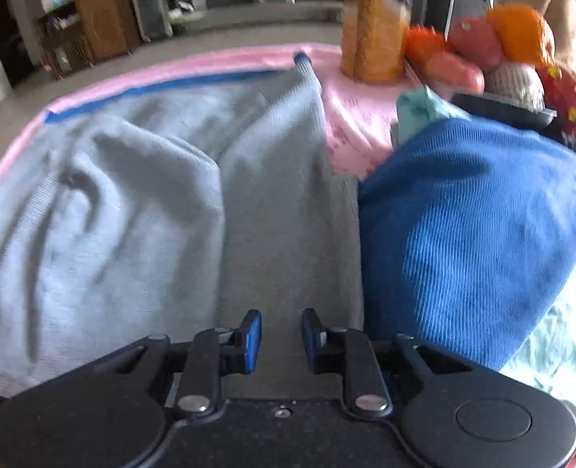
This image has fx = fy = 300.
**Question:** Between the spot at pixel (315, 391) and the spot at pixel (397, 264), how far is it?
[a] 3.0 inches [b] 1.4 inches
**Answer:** [a]

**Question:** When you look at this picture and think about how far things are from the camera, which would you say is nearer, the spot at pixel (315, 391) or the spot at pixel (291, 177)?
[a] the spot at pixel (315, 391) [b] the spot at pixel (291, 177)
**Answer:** [a]

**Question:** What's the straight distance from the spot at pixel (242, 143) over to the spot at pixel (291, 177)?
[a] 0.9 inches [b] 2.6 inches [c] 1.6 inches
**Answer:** [b]

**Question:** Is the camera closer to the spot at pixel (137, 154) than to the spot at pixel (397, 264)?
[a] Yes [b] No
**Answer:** [b]

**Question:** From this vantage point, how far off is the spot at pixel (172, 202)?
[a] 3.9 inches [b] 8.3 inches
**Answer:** [b]

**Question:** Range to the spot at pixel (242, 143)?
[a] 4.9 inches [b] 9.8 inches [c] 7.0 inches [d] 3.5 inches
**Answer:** [b]

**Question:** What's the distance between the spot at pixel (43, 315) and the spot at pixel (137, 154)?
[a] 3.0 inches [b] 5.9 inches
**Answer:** [b]

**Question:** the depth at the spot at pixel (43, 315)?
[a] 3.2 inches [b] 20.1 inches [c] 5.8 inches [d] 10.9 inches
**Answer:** [c]

